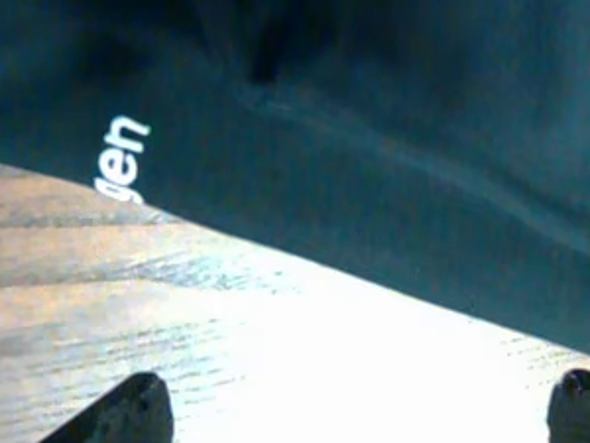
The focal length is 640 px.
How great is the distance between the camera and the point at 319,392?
7.25 inches

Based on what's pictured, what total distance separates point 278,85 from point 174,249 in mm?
51

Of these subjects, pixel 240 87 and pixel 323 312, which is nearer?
pixel 240 87

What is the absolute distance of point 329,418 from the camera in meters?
0.186

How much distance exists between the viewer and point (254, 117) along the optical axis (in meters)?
0.164

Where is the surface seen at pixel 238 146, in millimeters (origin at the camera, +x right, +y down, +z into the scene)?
(-14, -19, 165)

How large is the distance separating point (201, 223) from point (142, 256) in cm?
1.8

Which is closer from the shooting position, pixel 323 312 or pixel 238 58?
pixel 238 58

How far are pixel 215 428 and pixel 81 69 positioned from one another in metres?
0.102

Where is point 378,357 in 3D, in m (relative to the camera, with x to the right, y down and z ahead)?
(0.024, 0.038, 0.182)

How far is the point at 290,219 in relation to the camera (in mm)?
171

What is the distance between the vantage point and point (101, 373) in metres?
0.180

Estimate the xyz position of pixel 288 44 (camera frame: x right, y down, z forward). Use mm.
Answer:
(-2, -44, 158)

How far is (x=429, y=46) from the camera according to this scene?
0.159 meters

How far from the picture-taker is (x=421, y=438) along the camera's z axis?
18.9 cm

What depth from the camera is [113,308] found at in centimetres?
17.6

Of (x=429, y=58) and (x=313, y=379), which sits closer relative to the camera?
(x=429, y=58)

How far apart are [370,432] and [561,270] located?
2.84 inches

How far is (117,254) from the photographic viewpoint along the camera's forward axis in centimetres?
17.2

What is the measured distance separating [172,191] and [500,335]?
3.95 inches

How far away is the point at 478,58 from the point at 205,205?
0.081 meters
